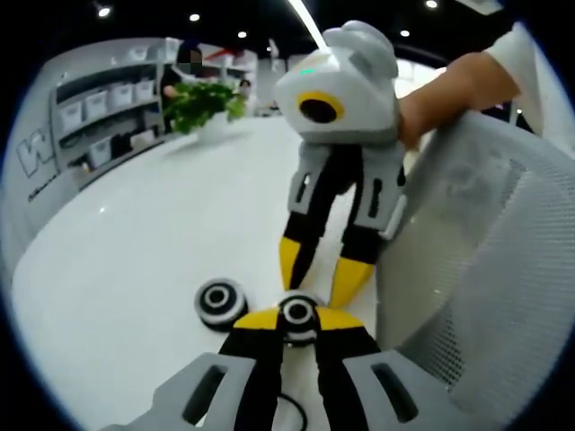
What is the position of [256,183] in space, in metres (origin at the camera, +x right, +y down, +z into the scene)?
(-0.067, -0.068, 0.343)

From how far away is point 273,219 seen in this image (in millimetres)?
249

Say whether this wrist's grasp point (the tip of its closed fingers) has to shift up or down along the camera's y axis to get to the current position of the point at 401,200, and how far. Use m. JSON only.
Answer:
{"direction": "up", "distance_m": 0.071}

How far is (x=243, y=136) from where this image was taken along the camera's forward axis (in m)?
0.793

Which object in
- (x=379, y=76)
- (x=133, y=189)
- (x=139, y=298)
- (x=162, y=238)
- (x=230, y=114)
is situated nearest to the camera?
(x=379, y=76)

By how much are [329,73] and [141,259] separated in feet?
0.895

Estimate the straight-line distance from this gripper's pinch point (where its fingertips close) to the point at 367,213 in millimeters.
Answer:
78

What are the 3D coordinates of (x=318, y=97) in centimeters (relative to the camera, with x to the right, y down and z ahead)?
(1.5, -7.0, 9.1)

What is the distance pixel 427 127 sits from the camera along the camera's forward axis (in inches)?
6.26

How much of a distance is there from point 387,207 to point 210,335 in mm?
161

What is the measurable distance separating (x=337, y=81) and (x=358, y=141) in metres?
0.052

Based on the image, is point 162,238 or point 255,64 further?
point 255,64

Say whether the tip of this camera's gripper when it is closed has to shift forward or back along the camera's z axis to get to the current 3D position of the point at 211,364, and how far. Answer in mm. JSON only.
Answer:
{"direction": "back", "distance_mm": 65}

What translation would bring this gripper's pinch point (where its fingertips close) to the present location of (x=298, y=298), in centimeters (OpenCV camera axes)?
(0.1, 0.0, 2.0)

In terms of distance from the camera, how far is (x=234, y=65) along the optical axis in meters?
2.688

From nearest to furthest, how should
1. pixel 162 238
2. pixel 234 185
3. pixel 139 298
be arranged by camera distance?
pixel 139 298, pixel 162 238, pixel 234 185

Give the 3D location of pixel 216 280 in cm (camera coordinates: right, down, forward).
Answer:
(-6.4, 5.1, 14.7)

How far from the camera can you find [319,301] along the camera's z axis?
0.441ft

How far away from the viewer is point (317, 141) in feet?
0.476

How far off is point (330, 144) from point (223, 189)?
0.795 ft

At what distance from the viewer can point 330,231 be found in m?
0.226

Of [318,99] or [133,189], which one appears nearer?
[318,99]

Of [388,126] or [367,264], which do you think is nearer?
[388,126]

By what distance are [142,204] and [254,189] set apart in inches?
9.90

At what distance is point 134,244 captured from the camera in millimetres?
209

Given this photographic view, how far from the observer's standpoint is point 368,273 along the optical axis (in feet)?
0.386

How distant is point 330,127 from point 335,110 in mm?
16
